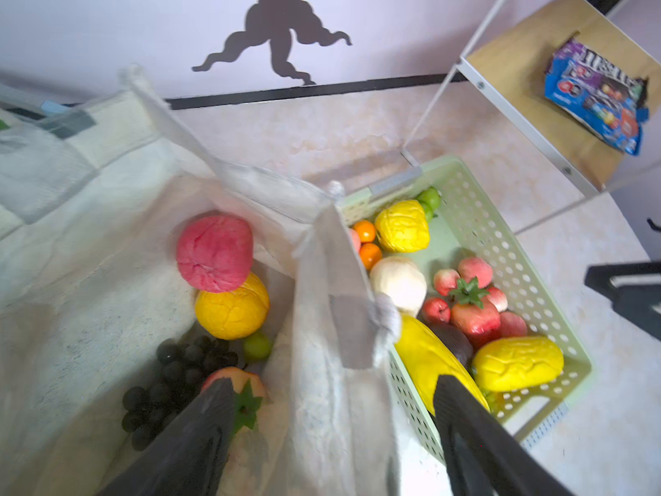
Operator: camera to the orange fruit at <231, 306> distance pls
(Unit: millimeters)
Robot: Roughly 278 millimeters
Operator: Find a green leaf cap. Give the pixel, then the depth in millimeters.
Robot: <246, 408>, 256 millimeters
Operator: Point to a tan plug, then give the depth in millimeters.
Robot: There isn't a tan plug in this view.
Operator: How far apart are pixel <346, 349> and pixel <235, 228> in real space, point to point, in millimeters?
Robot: Roughly 152 millimeters
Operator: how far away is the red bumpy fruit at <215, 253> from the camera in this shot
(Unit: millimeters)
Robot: Roughly 233 millimeters
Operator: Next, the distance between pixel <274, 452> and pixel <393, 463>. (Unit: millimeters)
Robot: Roughly 171 millimeters
